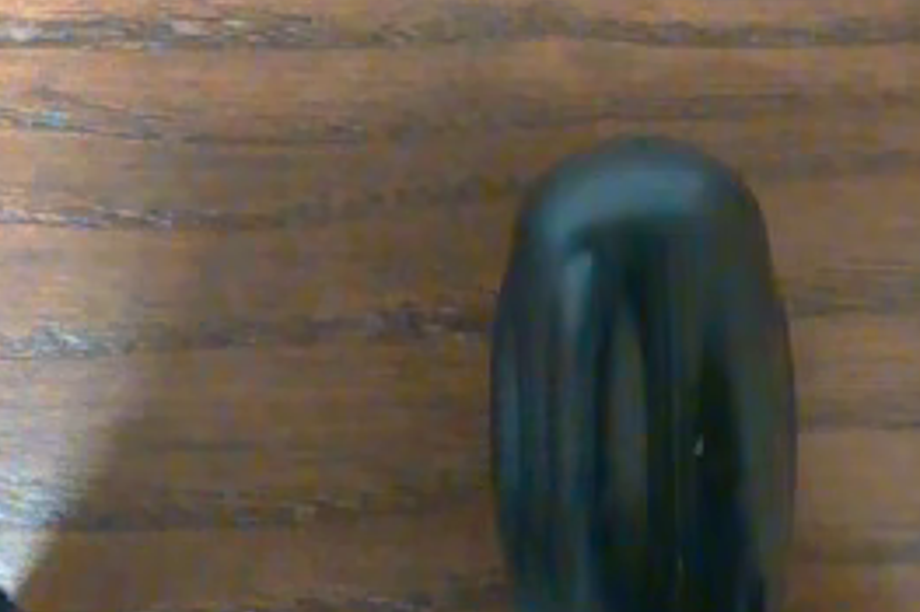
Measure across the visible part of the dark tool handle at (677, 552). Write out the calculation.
Actual span ≈ 2.1 cm
Edge pixels: (508, 552), (785, 552)
Span in pixels = 785 - 508 = 277 px
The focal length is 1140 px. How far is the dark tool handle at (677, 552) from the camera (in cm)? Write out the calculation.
Depth = focal length * actual span / span in pixels = 1140 * 2.1 / 277 = 8.6 cm
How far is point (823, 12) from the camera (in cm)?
9.9
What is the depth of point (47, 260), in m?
0.097
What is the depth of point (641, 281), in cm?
8.2
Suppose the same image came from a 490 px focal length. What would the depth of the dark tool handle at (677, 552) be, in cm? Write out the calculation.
Depth = focal length * actual span / span in pixels = 490 * 2.1 / 277 = 3.7 cm
